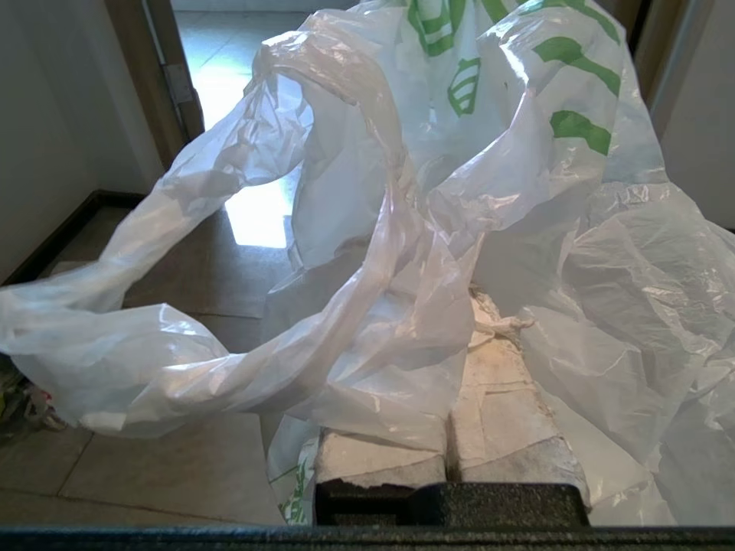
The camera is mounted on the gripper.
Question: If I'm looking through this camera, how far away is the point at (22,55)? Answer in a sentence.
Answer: It's 110.2 centimetres away.

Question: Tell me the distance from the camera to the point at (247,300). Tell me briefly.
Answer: 110.1 centimetres from the camera.

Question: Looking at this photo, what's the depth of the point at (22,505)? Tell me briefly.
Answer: Close to 78.7 centimetres.

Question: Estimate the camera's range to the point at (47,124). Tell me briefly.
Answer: About 118.9 centimetres from the camera.

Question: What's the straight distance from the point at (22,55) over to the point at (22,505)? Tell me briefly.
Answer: Approximately 92.9 centimetres.

